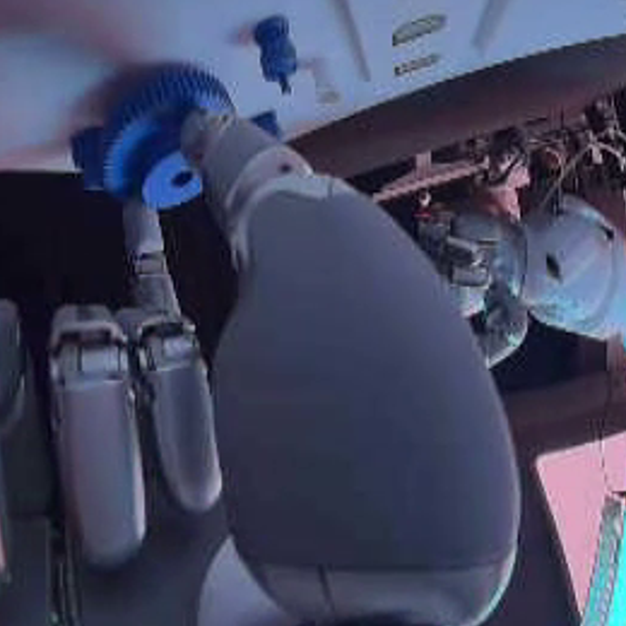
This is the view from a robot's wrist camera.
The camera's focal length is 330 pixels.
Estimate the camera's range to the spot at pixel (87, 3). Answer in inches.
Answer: About 2.0 inches
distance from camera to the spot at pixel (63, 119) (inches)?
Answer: About 3.7 inches
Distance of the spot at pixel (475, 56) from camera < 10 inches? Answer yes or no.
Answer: Yes
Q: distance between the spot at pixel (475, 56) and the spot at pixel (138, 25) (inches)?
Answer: About 7.3 inches
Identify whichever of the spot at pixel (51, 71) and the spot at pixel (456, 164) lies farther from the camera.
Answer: The spot at pixel (456, 164)
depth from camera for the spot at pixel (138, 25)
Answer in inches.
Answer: About 2.7 inches
